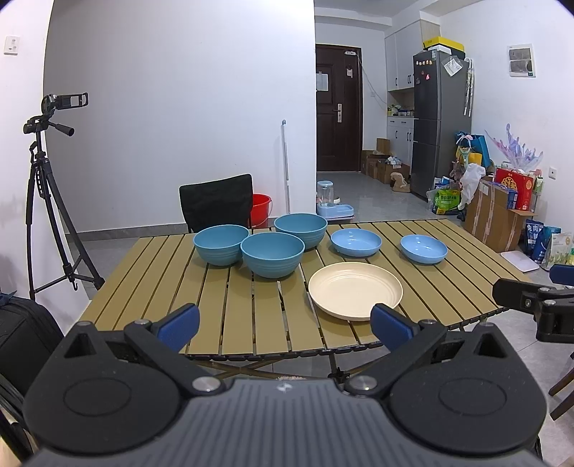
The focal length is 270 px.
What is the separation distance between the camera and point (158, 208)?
2.020 metres

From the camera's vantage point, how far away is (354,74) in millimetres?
3612

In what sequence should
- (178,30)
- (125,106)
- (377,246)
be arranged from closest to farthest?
(377,246)
(178,30)
(125,106)

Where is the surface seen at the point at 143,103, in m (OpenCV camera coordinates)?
(-1.100, -1.049, 1.647)

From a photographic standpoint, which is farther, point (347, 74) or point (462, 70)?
point (347, 74)

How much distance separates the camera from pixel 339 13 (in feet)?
9.684

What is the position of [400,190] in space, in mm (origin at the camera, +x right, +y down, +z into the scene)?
(1455, -638, 3168)

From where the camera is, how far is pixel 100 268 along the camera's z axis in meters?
1.660

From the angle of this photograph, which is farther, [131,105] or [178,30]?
[131,105]

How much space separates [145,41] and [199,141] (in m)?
0.998

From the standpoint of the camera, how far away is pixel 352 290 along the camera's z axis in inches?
22.15

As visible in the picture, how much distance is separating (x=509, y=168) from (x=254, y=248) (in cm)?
251.5

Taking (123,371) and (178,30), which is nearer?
(123,371)

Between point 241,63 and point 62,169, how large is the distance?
6.042 ft

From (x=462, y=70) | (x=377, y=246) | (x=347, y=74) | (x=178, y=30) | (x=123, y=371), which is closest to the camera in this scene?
(x=123, y=371)

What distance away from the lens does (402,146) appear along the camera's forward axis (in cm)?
360.0

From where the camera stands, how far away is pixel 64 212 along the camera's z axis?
0.618 m

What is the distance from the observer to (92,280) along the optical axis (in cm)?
68.5

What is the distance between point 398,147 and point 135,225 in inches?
145.53

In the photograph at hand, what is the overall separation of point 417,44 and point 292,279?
377.3 cm

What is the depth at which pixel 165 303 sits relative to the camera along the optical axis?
0.535m

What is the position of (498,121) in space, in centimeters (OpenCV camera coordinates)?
(215.3, -120.1, 187.4)

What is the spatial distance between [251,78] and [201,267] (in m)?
1.578
